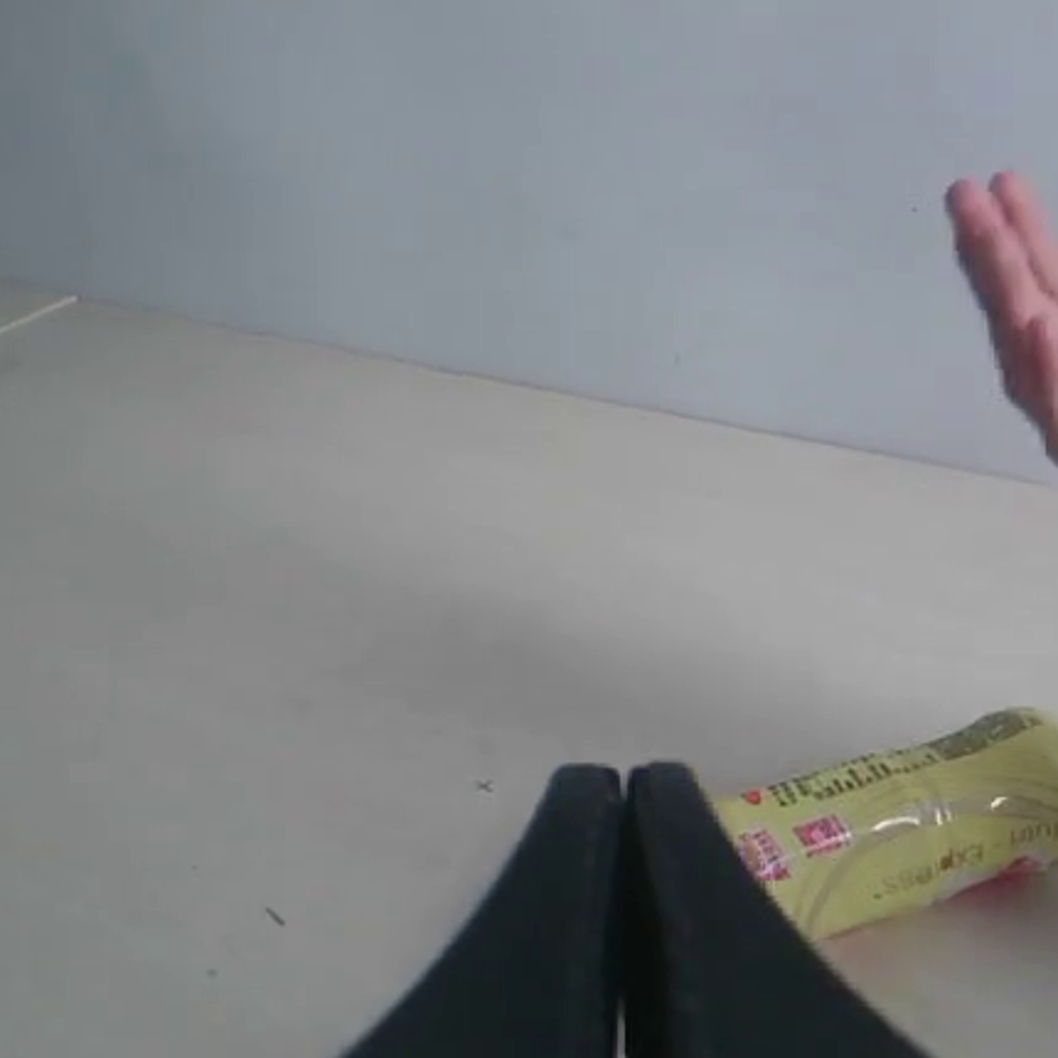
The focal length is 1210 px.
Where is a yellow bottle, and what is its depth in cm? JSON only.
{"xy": [914, 850], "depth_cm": 45.7}
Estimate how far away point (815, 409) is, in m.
0.831
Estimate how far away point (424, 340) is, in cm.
96.1
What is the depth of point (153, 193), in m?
1.010
